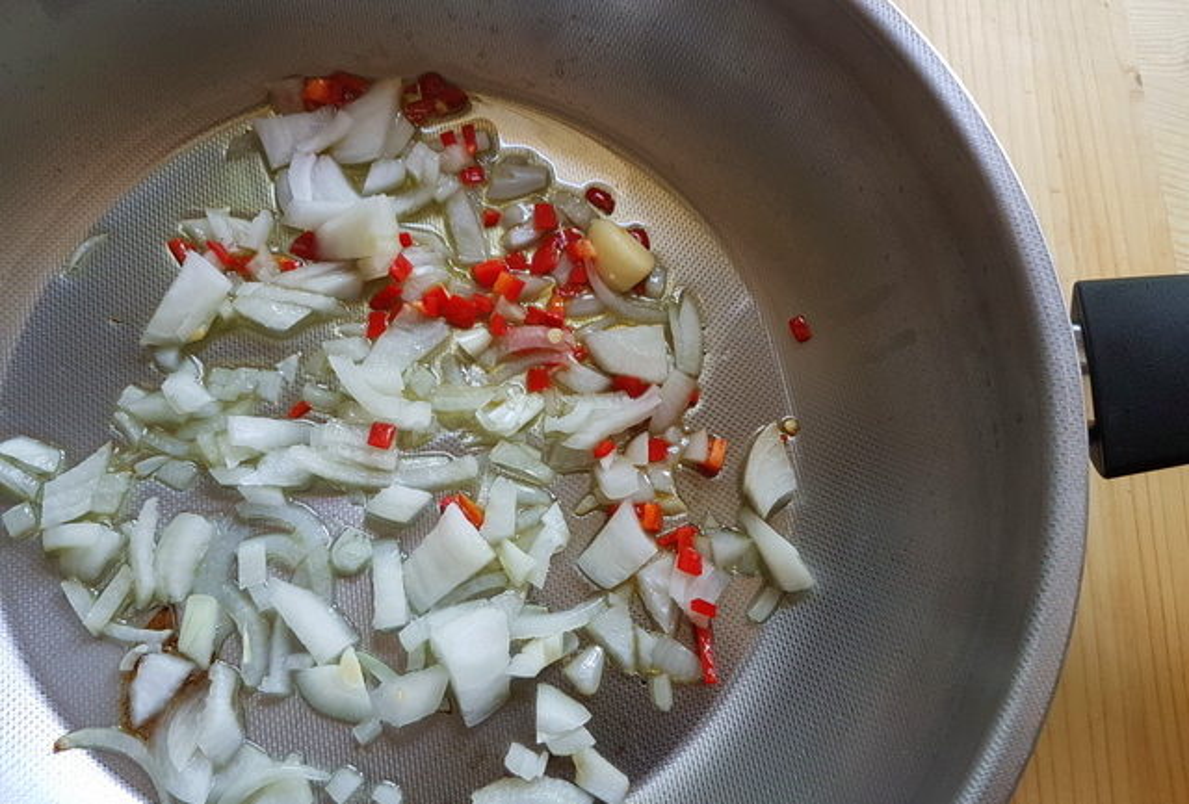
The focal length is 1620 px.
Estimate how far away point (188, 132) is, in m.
0.409
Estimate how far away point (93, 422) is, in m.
0.386
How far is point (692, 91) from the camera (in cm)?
40.5
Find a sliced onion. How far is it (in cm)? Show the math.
Position in the image: (768, 472)
Endpoints: (766, 518), (770, 424)
Apparent size = √((770 - 766)² + (518 - 424)²) = 94 px
True size ≈ 2.3 cm
Depth = focal length × true size / apparent size = 1620 × 2.3 / 94 = 39.6 cm
